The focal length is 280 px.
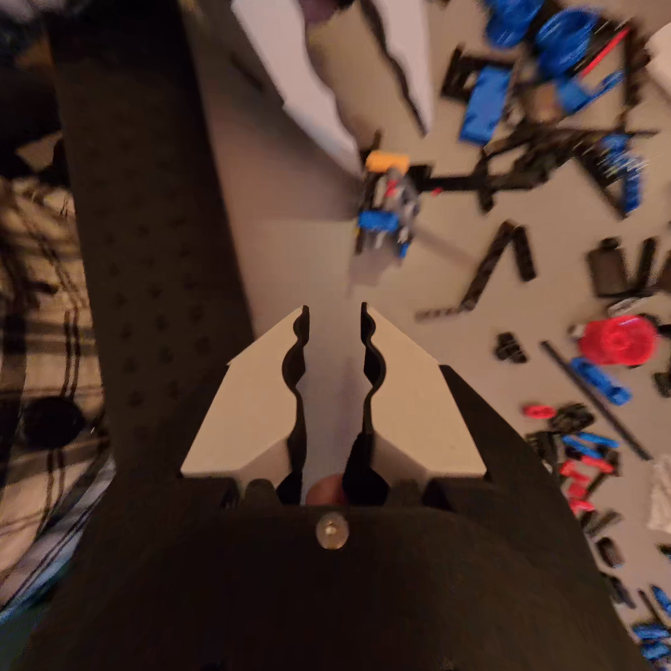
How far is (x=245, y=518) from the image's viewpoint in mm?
51

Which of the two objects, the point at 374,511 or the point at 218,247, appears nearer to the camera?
the point at 374,511

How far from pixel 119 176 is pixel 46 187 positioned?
6.92 inches

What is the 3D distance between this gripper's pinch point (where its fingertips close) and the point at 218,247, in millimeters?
99

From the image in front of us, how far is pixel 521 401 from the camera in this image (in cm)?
18.8

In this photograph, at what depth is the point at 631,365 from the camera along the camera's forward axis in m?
0.186

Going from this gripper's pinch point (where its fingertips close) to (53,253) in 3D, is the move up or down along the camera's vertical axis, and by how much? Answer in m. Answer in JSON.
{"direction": "up", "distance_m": 0.045}

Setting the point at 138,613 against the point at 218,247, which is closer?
the point at 138,613

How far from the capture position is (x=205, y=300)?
179 millimetres

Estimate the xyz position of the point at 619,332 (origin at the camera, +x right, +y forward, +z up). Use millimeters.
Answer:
(181, 179, 2)

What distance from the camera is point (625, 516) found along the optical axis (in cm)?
17.7

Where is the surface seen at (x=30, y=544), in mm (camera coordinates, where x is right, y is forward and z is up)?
(-179, 166, -123)

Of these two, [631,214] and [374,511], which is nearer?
[374,511]

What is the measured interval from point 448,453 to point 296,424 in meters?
0.038

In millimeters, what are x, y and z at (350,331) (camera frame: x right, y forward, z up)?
(11, 196, 3)

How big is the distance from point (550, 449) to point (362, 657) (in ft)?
0.648

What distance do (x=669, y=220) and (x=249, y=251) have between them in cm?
30.2

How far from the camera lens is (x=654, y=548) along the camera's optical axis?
175 mm

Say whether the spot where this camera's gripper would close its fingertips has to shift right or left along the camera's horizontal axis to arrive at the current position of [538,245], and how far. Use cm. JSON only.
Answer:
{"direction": "right", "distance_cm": 14.4}

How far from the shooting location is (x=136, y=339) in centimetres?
17.6

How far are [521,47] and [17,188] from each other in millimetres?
466

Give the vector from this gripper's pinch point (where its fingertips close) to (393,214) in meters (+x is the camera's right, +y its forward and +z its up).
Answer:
(0.033, 0.012, 0.056)

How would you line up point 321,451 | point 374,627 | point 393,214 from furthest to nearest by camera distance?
point 321,451
point 393,214
point 374,627

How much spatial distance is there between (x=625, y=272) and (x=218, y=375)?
10.42 inches

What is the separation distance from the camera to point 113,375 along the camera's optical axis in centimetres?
17.4

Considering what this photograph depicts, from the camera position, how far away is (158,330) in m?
0.176

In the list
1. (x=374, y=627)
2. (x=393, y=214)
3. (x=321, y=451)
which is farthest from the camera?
(x=321, y=451)
